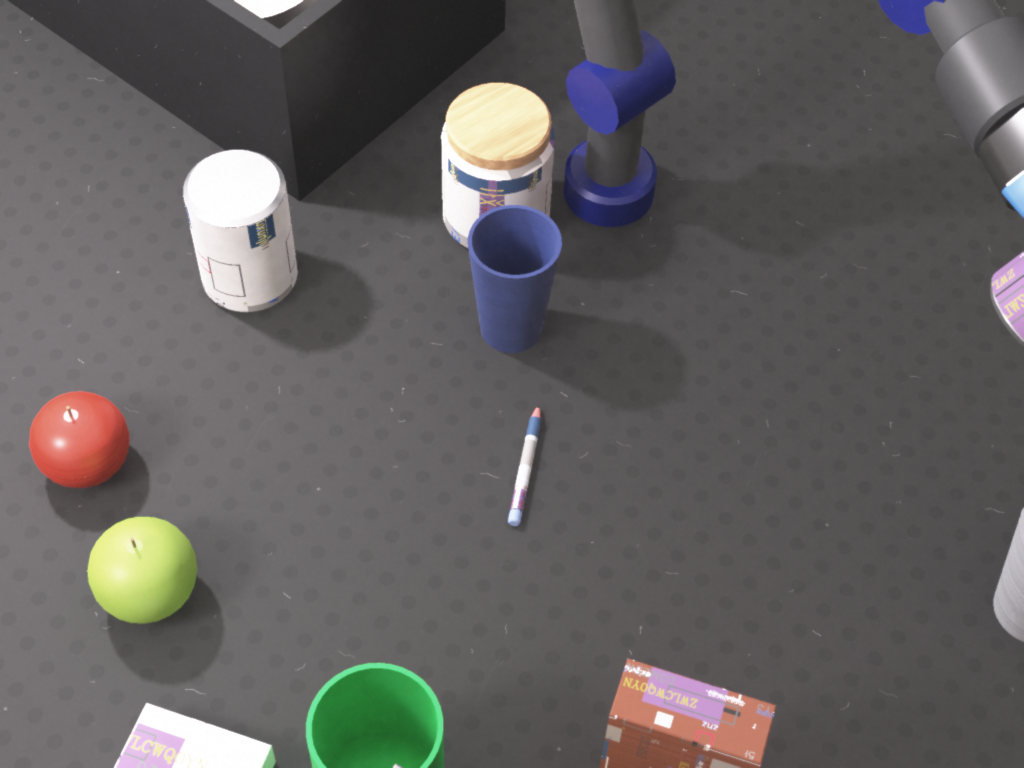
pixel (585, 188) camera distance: 4.2 ft.
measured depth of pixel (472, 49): 4.6 ft.
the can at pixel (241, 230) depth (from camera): 3.8 ft.
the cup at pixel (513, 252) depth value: 4.0 ft.
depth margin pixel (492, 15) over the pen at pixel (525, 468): 0.8 ft.
